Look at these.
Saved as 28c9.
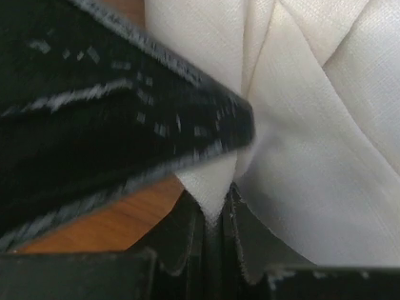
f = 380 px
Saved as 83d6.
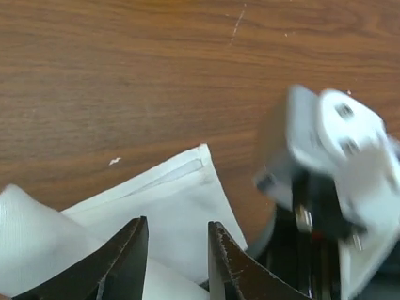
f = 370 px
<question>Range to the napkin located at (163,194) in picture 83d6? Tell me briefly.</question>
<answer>26 cm or so.</answer>
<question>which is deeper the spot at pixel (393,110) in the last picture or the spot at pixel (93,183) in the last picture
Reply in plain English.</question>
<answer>Looks like the spot at pixel (393,110) in the last picture.</answer>
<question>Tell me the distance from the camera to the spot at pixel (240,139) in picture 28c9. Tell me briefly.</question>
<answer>Estimated at 11 cm.</answer>
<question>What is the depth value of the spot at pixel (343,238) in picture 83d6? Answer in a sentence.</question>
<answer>I'd estimate 12 cm.</answer>
